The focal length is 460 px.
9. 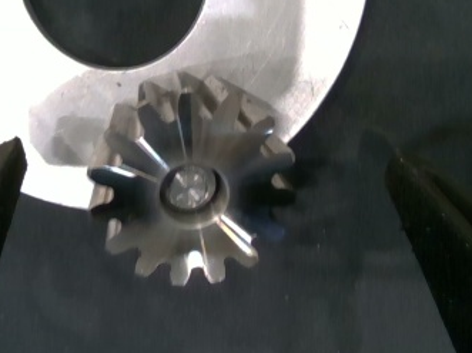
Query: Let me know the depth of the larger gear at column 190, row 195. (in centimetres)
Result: 11.0 centimeters
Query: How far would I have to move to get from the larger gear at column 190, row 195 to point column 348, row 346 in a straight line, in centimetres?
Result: 11.4 centimeters
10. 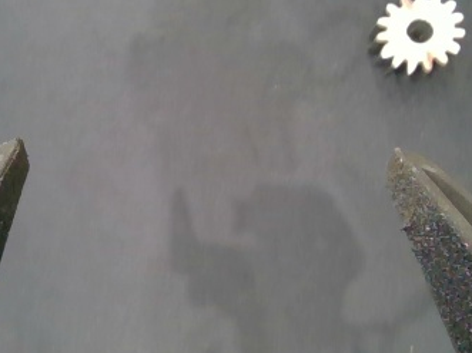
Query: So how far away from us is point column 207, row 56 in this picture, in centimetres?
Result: 34.5 centimeters
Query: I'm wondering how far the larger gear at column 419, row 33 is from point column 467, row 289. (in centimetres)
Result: 25.0 centimeters
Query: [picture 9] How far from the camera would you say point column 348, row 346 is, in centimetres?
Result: 18.8 centimeters
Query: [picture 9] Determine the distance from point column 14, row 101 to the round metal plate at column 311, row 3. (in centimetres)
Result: 8.7 centimeters
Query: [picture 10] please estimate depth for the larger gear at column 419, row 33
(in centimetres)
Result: 31.0 centimeters
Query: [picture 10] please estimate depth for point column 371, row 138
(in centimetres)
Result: 33.7 centimeters
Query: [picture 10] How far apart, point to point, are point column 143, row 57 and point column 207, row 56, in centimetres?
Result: 5.0 centimeters
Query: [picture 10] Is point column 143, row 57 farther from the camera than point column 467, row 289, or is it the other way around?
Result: Point column 143, row 57
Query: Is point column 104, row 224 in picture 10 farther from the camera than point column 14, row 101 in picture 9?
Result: Yes
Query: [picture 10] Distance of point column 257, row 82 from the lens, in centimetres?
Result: 34.3 centimeters
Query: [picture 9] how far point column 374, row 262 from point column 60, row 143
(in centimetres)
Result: 11.8 centimeters
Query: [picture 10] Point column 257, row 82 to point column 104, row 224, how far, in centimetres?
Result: 15.9 centimeters
